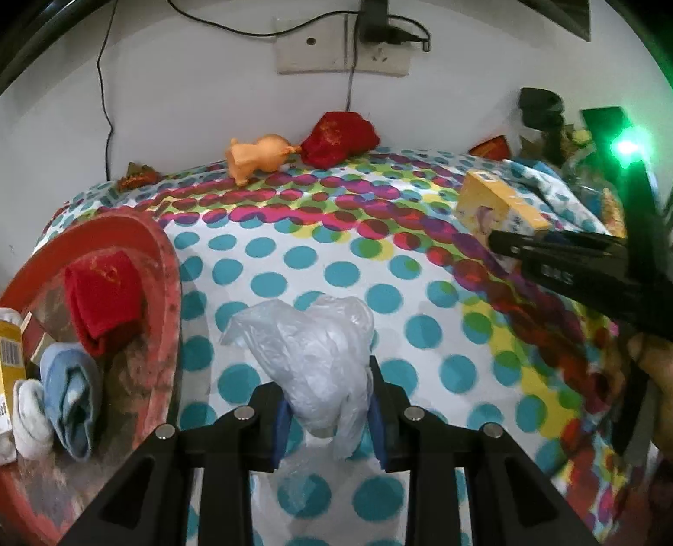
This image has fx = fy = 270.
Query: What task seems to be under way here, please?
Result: Picking up or placing a plastic bag
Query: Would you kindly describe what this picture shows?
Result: A gripper's black jaws are around a crumpled whitish plastic bag above a polka-dot cloth, with a red tray of small items on the left, a second black device on the right, and assorted objects near a white wall.
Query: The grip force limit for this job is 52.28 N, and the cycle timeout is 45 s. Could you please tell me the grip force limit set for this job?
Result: 52.28 N
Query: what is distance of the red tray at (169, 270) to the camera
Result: ~13.1 centimetres.
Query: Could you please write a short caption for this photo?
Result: A black gripper holds a crumpled plastic bag over a colorful dotted tablecloth.
